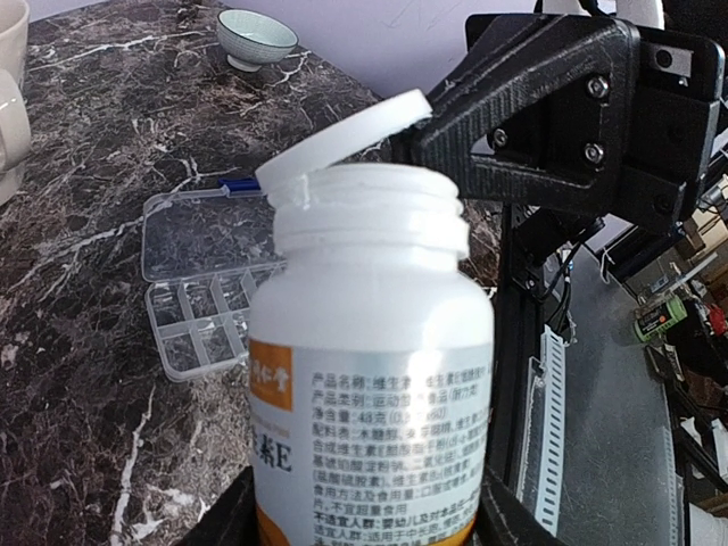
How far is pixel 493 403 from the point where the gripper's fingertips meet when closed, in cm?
29.0

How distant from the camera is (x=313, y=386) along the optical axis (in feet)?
0.19

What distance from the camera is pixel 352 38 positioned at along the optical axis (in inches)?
24.58

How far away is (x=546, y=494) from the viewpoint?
30.7cm

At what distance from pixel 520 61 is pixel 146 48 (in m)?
0.49

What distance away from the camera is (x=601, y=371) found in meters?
0.48

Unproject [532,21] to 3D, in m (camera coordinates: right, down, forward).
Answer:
(0.057, -0.081, 0.097)

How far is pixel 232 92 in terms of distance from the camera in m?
0.41

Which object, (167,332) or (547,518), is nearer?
(167,332)

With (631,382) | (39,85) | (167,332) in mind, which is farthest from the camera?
(631,382)

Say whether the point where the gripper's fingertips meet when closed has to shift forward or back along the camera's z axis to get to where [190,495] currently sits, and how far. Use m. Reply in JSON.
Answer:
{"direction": "forward", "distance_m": 0.094}

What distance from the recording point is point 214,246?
0.951 feet

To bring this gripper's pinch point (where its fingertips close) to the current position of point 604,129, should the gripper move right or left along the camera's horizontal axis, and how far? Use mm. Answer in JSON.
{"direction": "right", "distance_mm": 72}

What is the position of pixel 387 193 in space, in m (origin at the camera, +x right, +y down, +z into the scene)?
(0.005, -0.013, 0.064)

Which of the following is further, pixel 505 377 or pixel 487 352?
pixel 505 377

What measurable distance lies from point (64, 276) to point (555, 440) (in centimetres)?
46.8

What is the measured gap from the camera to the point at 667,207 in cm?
9.8

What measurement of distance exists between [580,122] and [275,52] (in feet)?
1.40

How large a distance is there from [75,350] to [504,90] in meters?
0.25

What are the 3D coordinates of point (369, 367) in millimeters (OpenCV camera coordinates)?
(2, 14, 56)

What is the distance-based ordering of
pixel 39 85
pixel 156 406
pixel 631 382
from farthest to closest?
1. pixel 631 382
2. pixel 39 85
3. pixel 156 406

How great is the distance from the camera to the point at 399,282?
6.1cm

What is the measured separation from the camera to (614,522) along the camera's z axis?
0.33 m

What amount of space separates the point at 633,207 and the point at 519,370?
0.32 meters

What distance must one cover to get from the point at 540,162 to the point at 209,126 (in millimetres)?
343

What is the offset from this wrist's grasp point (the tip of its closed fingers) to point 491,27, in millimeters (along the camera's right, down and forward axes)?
(44, -137, 15)

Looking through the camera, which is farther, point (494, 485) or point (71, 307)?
point (71, 307)
